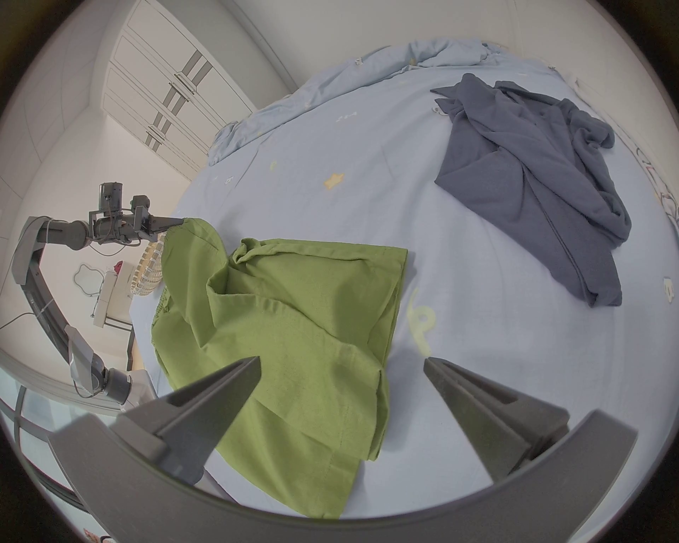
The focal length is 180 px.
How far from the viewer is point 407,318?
138 millimetres

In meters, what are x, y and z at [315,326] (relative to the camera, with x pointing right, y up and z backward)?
(-0.019, -0.044, -0.144)

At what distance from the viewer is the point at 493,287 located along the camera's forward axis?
117mm

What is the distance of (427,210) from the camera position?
16.9 centimetres

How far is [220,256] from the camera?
243mm

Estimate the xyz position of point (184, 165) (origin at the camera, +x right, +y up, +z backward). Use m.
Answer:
(-1.735, 1.183, -1.496)

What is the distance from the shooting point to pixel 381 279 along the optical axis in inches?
6.04

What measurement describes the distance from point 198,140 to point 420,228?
80.26 inches

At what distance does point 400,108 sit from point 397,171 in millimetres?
214

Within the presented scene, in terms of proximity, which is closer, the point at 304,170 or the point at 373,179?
the point at 373,179

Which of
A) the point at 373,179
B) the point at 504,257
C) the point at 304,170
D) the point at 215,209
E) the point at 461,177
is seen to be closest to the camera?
the point at 504,257

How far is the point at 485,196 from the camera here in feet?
0.458

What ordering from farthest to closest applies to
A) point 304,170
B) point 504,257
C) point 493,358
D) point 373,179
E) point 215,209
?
point 215,209, point 304,170, point 373,179, point 504,257, point 493,358

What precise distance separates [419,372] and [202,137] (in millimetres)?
2051

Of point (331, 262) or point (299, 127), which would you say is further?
point (299, 127)

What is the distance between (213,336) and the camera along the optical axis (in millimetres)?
198

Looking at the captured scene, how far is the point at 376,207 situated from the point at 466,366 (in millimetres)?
174

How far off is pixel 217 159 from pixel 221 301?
3.214 ft

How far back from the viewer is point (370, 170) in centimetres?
22.9

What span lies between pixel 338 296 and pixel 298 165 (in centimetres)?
29.4

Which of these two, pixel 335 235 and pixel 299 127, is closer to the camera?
pixel 335 235

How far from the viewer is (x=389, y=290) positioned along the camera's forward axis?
0.483 feet

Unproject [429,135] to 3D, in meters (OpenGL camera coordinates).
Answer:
(0.131, 0.197, -0.213)
